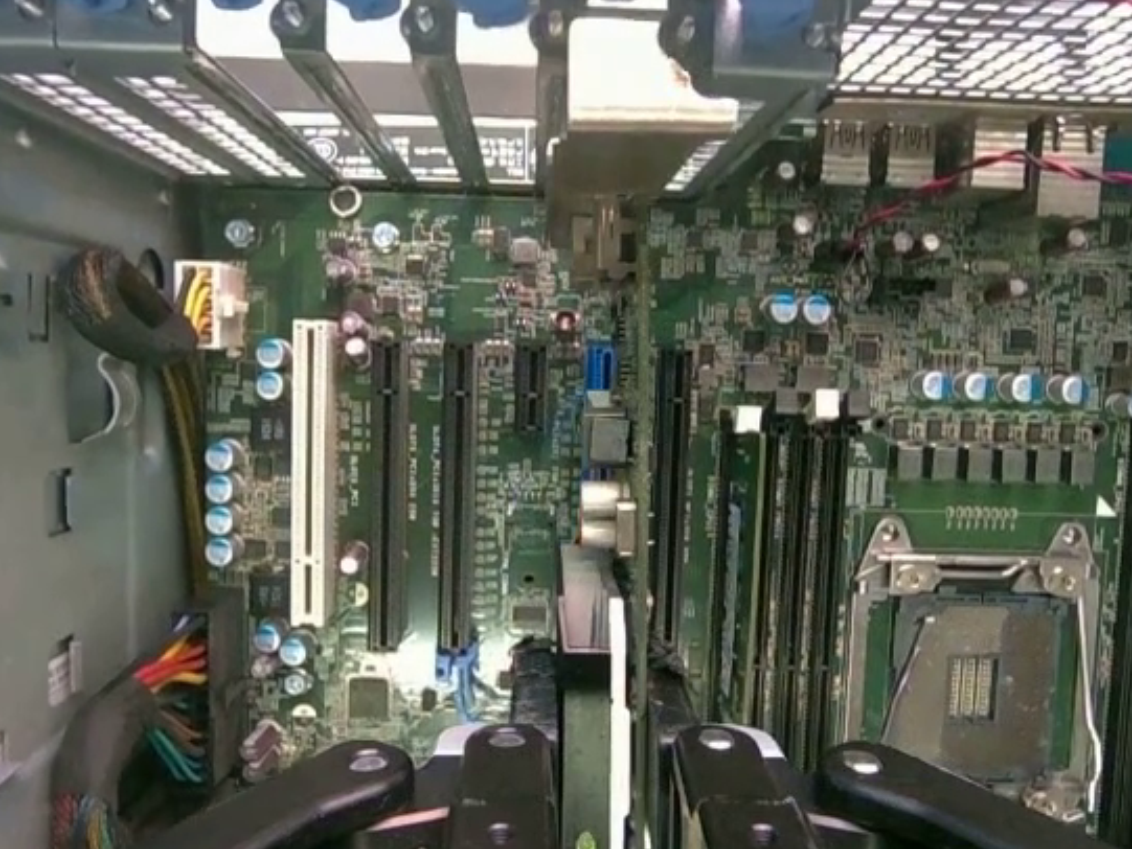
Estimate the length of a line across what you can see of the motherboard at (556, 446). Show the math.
Real size ≈ 27.3 cm
Edge pixels: (209, 421), (1127, 488)
Apparent size = √((1127 - 209)² + (488 - 421)²) = 920 px
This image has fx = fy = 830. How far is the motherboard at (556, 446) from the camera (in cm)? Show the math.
Distance = focal length · real size / apparent size = 830 · 27.3 / 920 = 24.6 cm
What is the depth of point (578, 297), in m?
0.239
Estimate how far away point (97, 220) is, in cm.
19.1
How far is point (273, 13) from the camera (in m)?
0.126
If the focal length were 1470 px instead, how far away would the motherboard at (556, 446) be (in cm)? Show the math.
Distance = focal length · real size / apparent size = 1470 · 27.3 / 920 = 43.6 cm
